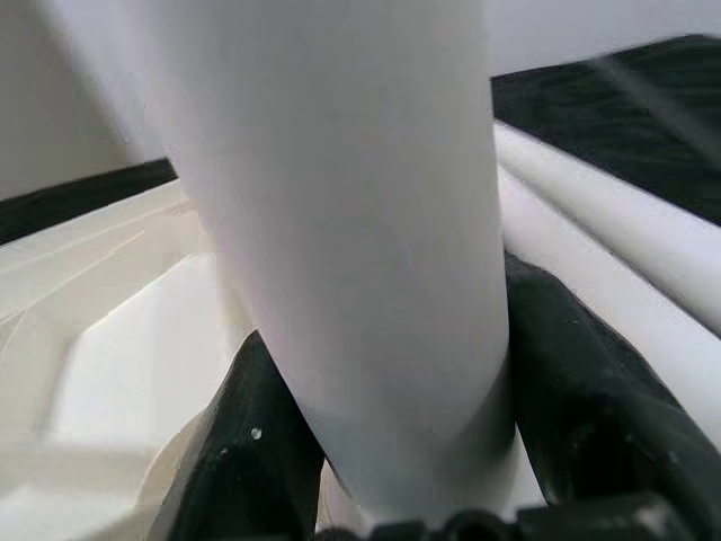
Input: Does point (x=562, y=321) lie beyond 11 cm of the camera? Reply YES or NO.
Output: NO.
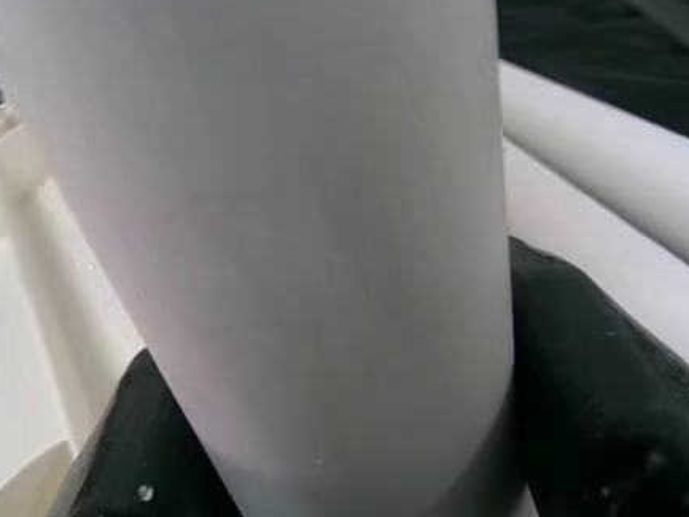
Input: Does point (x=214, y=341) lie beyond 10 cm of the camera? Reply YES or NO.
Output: NO.
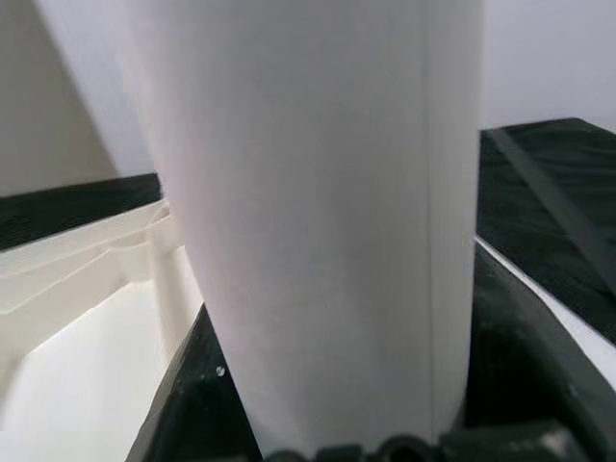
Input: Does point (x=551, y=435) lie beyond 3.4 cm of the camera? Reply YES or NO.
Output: YES.
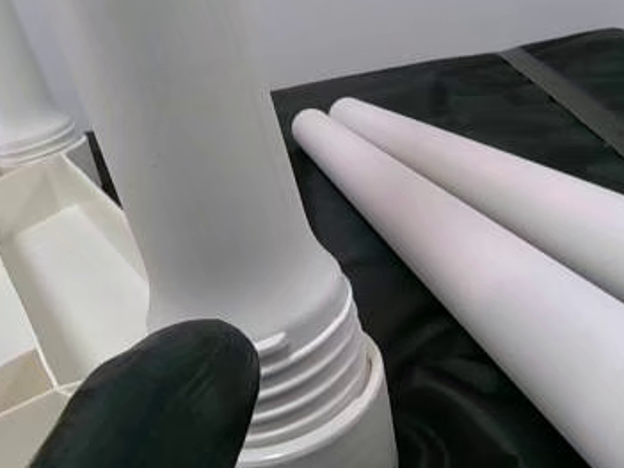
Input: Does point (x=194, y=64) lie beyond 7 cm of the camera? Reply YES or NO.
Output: YES.
